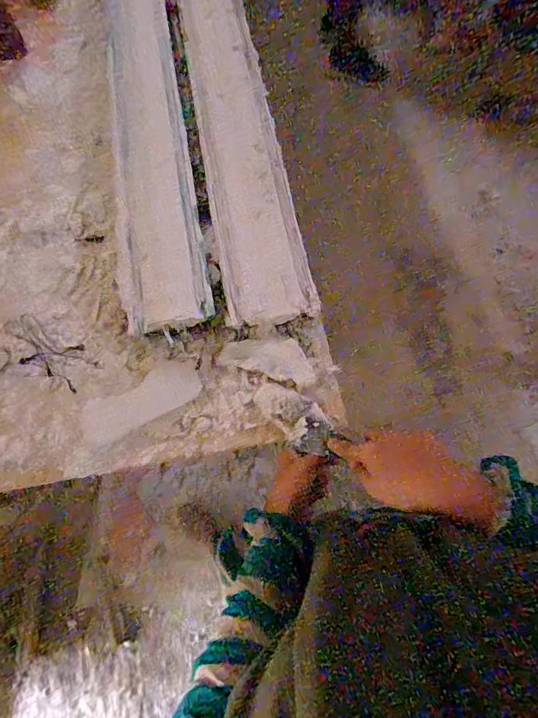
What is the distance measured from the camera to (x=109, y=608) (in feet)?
3.736

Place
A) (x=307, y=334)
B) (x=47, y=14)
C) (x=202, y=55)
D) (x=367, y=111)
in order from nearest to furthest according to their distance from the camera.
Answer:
1. (x=367, y=111)
2. (x=307, y=334)
3. (x=202, y=55)
4. (x=47, y=14)

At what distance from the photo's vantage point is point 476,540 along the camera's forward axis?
0.347 metres

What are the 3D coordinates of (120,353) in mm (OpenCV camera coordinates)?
(-196, -8, 565)

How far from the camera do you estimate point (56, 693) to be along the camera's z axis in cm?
107.1

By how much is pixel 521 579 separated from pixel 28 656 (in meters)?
1.264

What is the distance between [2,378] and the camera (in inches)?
22.29

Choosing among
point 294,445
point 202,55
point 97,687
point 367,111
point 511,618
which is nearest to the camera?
point 511,618

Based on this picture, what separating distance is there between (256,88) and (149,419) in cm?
56.6

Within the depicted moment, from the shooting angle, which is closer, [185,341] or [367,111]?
[367,111]

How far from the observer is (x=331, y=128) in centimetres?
44.9

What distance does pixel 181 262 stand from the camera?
56.7cm

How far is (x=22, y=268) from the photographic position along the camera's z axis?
0.633 metres

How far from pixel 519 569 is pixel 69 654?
1.206m

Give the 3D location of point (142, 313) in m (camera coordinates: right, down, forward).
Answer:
(-0.161, -0.058, 0.542)

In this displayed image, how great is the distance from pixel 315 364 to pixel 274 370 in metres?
0.053

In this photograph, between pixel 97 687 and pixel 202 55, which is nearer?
pixel 202 55

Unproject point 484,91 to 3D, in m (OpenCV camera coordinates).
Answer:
(0.168, -0.209, 0.333)

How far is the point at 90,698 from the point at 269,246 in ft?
3.971

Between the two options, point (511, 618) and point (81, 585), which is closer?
point (511, 618)

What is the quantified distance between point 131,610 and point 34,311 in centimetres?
91.9

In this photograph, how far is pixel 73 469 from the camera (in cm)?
52.0

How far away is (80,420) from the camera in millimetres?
539
